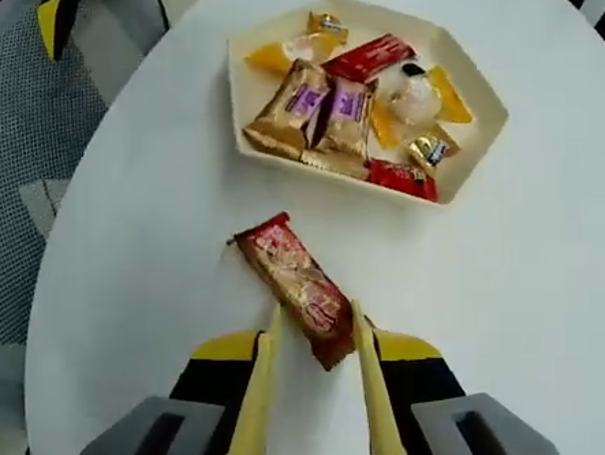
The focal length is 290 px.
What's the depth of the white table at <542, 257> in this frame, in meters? ~0.164 m
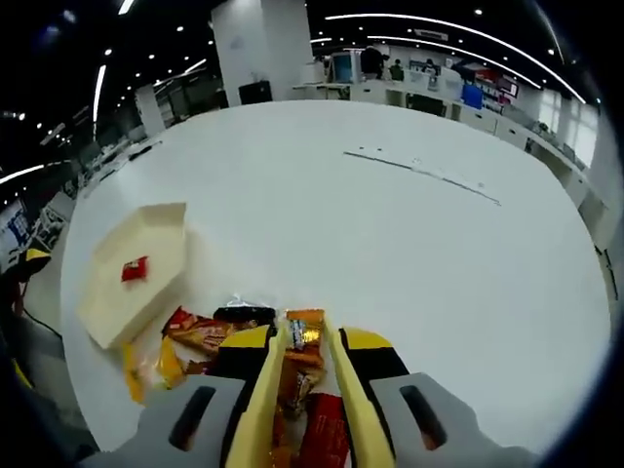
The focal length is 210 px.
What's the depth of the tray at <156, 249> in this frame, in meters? ~0.210 m
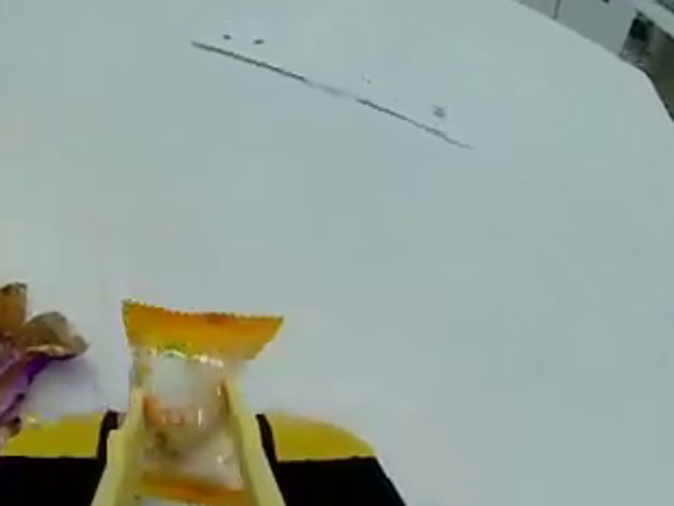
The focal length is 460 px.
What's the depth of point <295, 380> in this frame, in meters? ~0.245 m
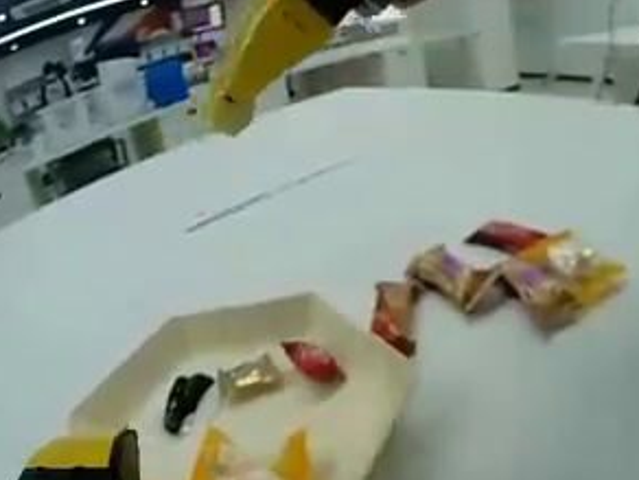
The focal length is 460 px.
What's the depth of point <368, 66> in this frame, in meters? ~3.170 m
